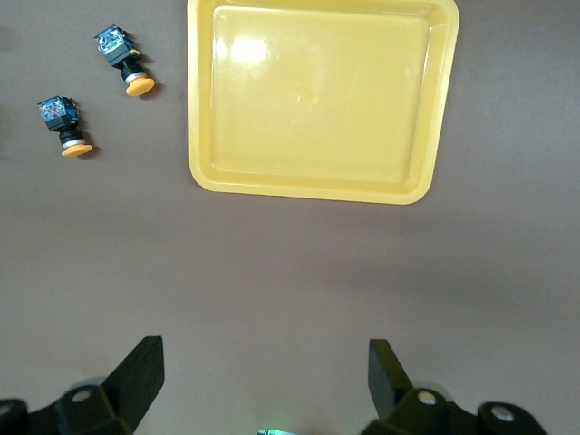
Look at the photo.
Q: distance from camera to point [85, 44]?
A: 47.3 centimeters.
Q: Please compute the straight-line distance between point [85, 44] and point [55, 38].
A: 4.0 centimeters.
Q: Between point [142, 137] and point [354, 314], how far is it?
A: 42.1 centimeters.
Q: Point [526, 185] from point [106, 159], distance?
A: 61.3 centimeters.
